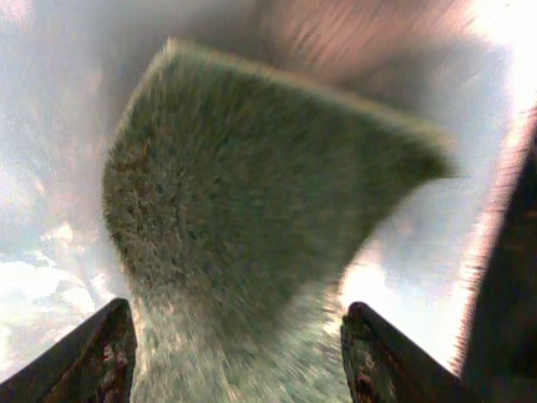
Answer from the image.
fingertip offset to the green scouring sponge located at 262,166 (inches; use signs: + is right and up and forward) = (+0.3, +1.1, +1.0)
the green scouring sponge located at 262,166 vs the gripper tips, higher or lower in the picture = higher
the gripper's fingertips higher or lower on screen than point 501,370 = higher
